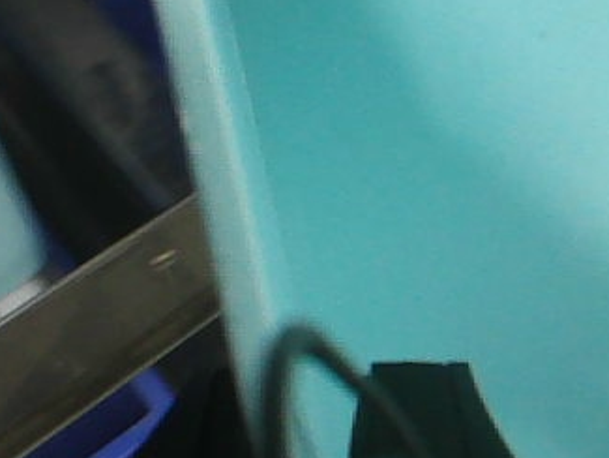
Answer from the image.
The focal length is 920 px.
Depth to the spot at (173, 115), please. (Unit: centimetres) ~36.8 centimetres
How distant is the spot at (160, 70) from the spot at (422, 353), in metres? ~0.242 metres
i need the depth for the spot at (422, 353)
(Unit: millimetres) ~168 millimetres
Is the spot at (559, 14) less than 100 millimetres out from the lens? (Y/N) N
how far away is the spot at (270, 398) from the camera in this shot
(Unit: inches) ~4.3 inches
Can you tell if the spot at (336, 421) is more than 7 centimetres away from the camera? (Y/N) Y
